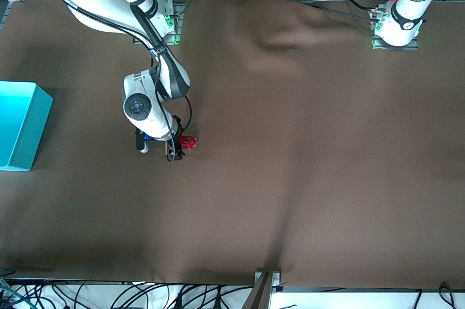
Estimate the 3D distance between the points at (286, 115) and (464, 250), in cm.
76.9
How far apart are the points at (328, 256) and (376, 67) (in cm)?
76.7
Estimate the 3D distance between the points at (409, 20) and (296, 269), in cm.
100.2
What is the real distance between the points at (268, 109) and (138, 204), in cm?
58.7
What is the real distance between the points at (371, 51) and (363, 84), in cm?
16.0
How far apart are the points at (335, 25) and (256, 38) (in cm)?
33.8
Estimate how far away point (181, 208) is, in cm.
103.0
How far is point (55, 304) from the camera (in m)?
0.94
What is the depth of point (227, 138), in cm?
111.3
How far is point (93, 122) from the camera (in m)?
1.14
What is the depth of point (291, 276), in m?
0.96
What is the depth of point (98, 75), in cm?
120.7
